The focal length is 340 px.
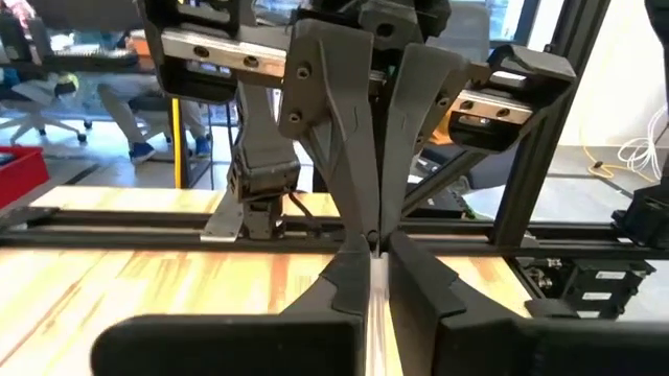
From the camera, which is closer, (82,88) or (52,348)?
(52,348)

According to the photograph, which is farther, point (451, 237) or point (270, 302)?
point (451, 237)

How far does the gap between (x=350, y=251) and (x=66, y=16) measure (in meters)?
3.214

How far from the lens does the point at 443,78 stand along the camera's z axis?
14.0 cm

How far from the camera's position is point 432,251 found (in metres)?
0.499

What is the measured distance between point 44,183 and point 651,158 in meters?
4.329

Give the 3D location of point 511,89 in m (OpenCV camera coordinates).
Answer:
(0.086, -0.051, 0.167)

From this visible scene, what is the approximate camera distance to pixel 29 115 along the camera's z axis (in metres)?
2.445

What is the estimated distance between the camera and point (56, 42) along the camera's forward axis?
1506 millimetres

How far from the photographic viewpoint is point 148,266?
44.3cm

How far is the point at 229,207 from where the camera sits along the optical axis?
21.32 inches

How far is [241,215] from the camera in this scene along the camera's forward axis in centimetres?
52.1

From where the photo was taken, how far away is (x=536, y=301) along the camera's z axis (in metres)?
0.418

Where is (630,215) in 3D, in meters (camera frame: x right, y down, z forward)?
(0.473, 0.039, 0.540)

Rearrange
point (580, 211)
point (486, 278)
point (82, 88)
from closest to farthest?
point (486, 278), point (580, 211), point (82, 88)

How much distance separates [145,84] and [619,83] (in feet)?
11.118

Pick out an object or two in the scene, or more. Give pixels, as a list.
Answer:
- bag [373,287]

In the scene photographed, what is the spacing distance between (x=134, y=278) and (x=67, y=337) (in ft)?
0.298
